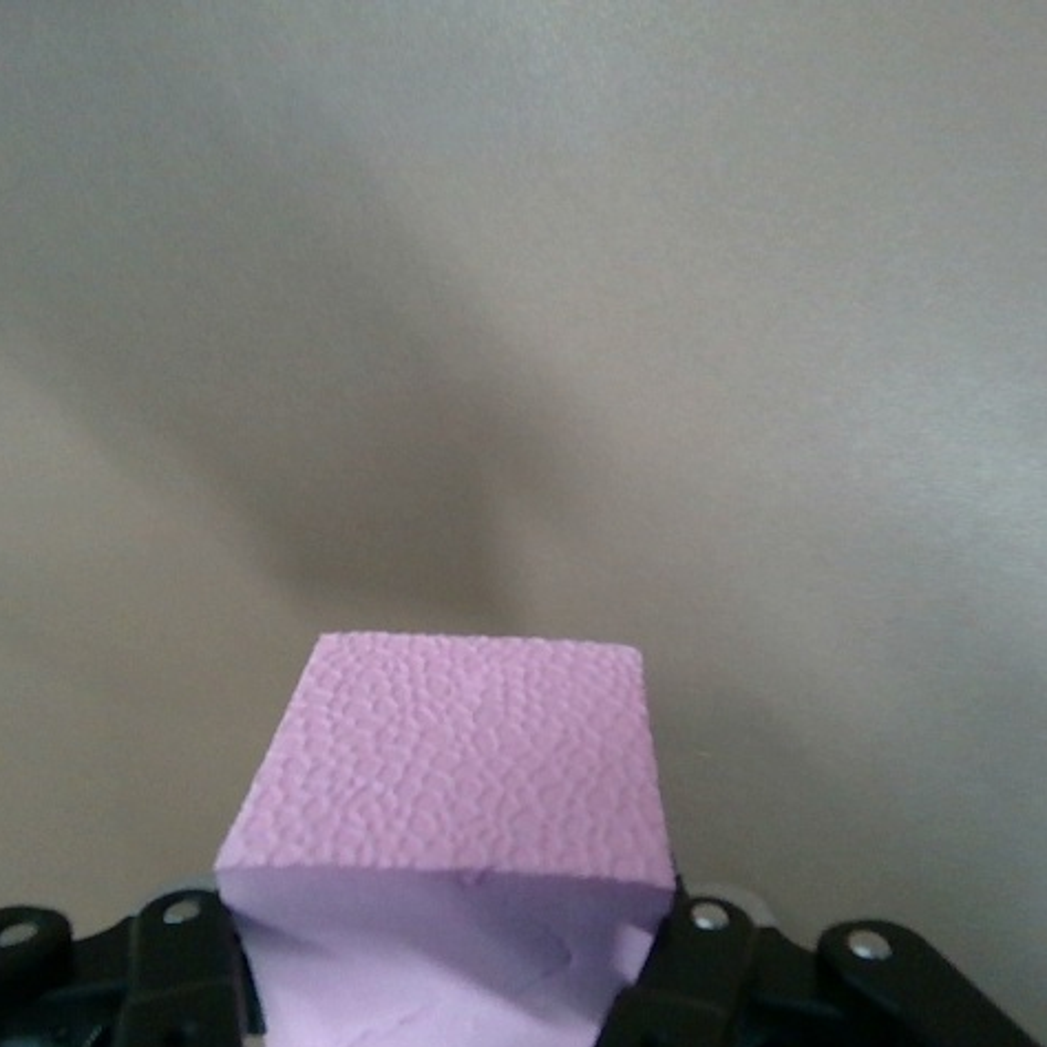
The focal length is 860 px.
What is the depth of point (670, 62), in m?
0.214
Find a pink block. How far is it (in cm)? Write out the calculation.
Location: (445, 871)
Edge pixels: (224, 847), (665, 847)
Size in pixels = 665 − 224 = 441 px
True size ≈ 5.8 cm
Distance from the camera = focal length × true size ÷ size in pixels = 860 × 5.8 ÷ 441 = 11.3 cm
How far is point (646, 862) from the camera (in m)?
0.111
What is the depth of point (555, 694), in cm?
14.3
